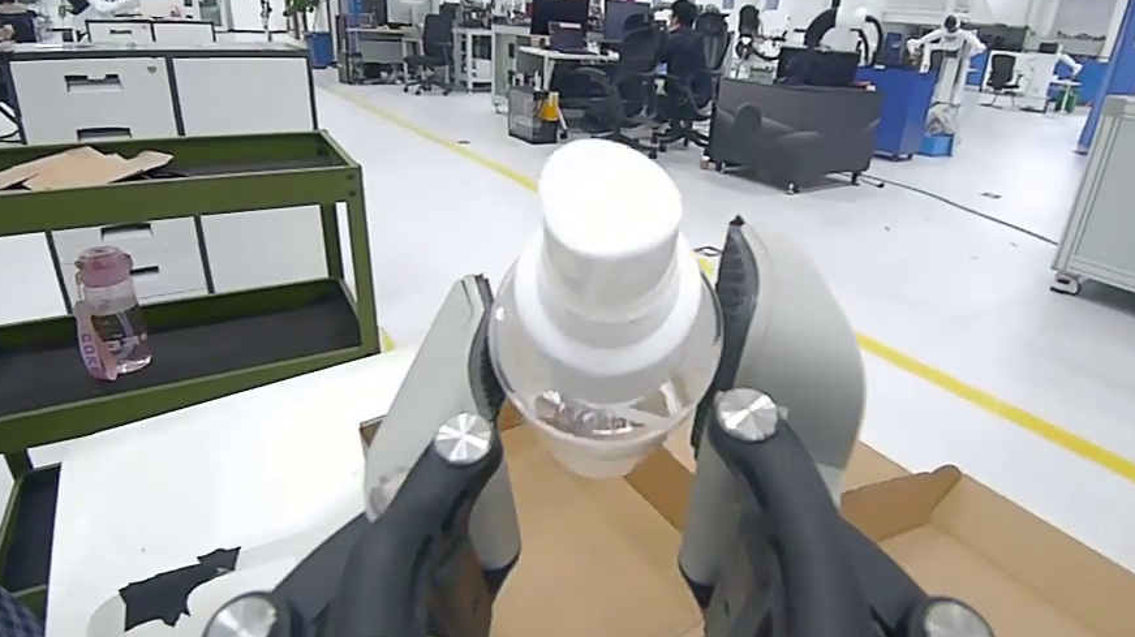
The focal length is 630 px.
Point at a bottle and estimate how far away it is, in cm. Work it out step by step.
Location: (106, 311)
Endpoints: (93, 248), (120, 375)
Apparent span = sqrt((120 - 93)^2 + (375 - 248)^2) = 130 px
Real span ≈ 21.4 cm
Depth = focal length * real span / apparent span = 630 * 21.4 / 130 = 103.7 cm
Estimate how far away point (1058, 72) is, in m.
5.728
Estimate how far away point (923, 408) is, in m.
1.709
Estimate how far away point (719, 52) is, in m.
4.419
